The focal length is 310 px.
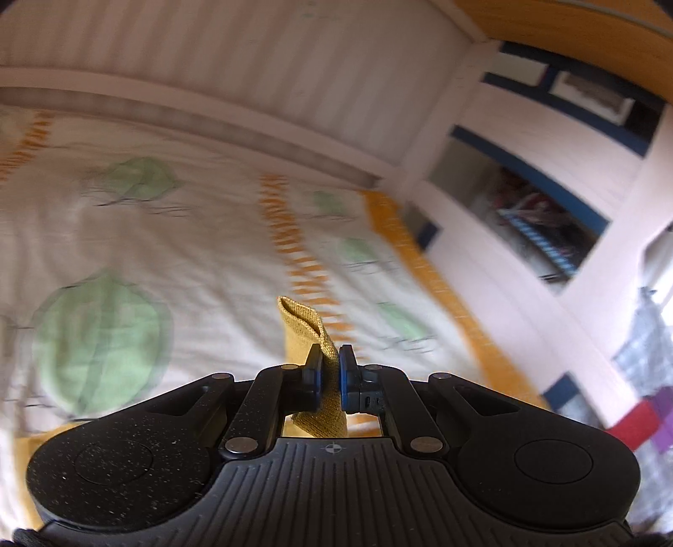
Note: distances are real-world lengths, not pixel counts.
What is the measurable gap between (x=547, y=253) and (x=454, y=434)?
141.6 cm

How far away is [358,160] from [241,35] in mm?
667

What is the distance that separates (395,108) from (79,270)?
122.4 centimetres

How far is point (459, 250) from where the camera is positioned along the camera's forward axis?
3.376 ft

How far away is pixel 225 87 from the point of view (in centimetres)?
86.1

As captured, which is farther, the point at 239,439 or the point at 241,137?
the point at 241,137

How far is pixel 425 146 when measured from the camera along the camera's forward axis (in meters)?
1.208

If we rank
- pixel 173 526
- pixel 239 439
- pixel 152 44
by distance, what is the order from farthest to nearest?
1. pixel 152 44
2. pixel 239 439
3. pixel 173 526

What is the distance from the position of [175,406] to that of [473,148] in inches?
48.27

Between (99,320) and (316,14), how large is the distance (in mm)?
1101

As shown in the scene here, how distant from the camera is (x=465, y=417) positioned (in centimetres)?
6.6

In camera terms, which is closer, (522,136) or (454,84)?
(522,136)

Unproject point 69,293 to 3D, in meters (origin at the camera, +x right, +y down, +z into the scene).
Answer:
(-0.426, 0.019, 0.371)

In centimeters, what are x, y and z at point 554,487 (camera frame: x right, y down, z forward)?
(4.1, 3.8, 3.7)

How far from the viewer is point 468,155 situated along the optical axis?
50.76 inches

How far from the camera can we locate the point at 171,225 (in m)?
0.625

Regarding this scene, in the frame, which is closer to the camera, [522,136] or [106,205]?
[106,205]

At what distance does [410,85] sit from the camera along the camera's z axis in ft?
3.569

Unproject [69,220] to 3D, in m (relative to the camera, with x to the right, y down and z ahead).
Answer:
(-0.549, -0.125, 0.469)

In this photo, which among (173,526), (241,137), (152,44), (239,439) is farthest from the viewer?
(241,137)

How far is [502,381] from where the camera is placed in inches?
26.94

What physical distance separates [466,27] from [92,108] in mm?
1496

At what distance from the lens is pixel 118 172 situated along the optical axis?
0.676 metres
